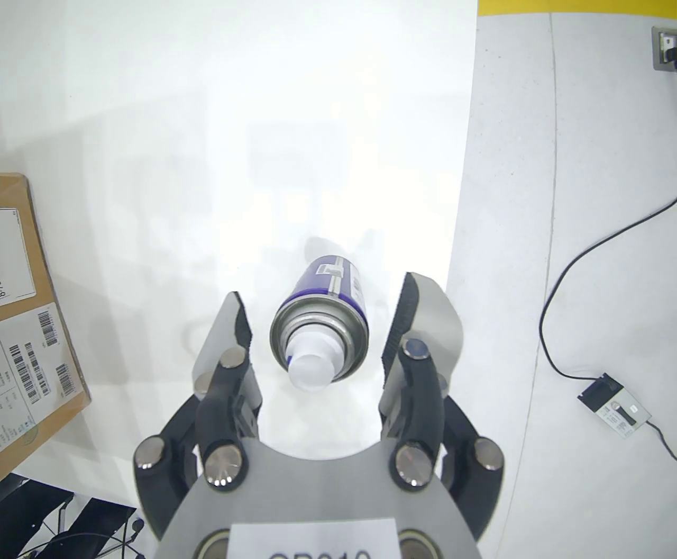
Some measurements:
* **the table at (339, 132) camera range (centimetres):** 16.4
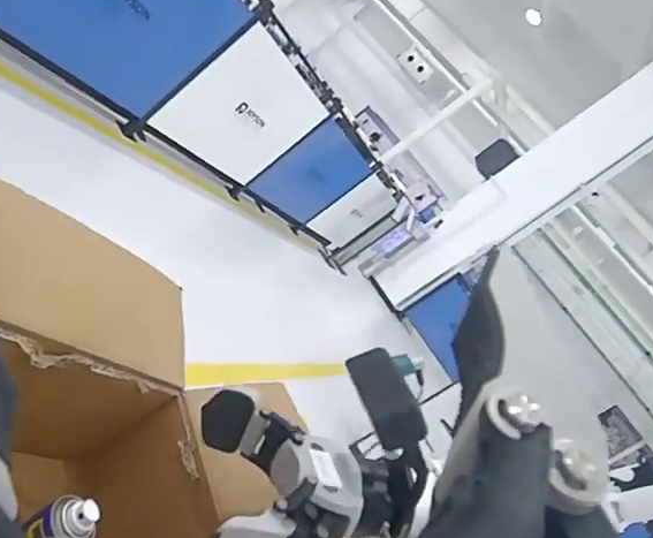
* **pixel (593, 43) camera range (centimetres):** 781.3
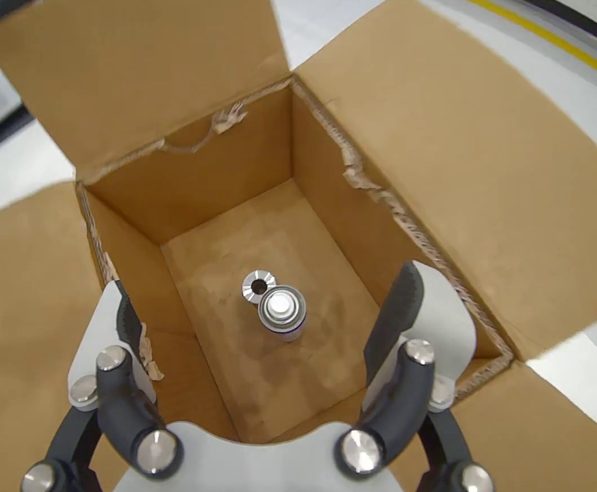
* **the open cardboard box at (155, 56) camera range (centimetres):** 21.4
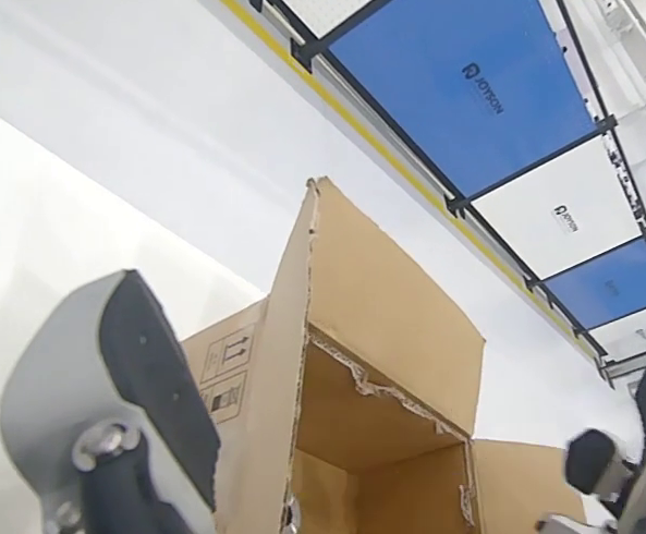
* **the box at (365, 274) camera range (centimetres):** 46.5
